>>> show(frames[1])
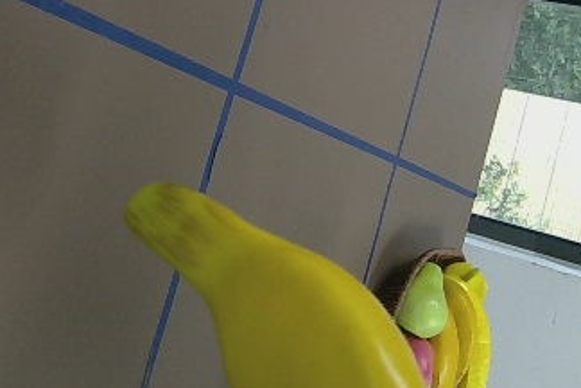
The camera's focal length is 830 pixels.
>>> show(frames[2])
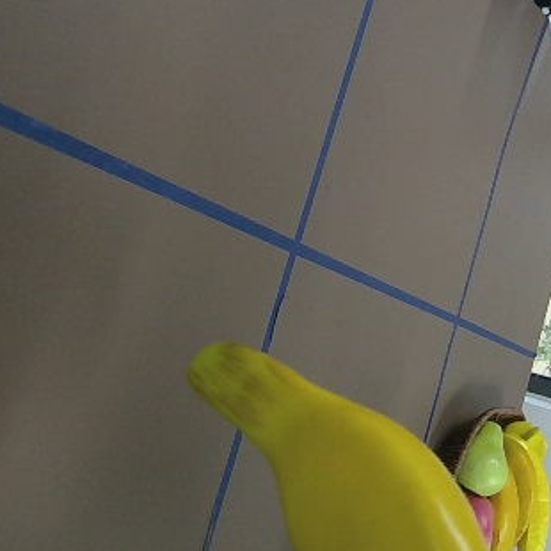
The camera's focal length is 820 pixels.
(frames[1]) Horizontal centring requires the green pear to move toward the left.
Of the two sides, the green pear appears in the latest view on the right.
